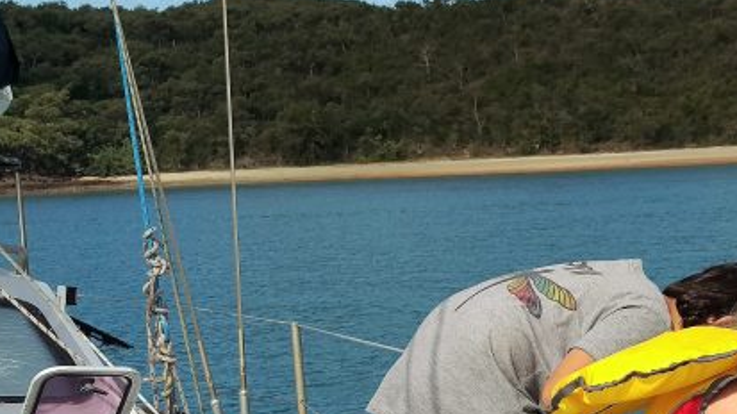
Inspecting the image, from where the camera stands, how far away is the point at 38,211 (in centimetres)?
5559

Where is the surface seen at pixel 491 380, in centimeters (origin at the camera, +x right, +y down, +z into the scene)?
(24, 35, 277)

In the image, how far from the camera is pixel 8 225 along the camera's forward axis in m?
48.1

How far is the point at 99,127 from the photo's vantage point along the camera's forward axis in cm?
5949

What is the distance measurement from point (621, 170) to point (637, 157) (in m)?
4.34

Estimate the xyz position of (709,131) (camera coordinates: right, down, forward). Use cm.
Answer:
(1922, -436, 7803)

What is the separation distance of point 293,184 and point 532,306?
71.0m

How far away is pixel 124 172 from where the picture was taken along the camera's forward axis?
6096cm

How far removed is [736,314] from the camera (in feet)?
7.87

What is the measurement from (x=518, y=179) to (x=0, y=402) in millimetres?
63914

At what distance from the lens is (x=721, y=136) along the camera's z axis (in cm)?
7730

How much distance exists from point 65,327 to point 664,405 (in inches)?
191

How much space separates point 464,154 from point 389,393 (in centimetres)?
7688

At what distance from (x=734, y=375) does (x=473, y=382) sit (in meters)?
0.75

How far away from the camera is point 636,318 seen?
2.61 meters

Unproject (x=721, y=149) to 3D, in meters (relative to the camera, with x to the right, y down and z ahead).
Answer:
(19.47, -3.29, 76.13)

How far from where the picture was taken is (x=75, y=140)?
57.2 meters

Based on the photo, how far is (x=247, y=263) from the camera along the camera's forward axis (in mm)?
31188
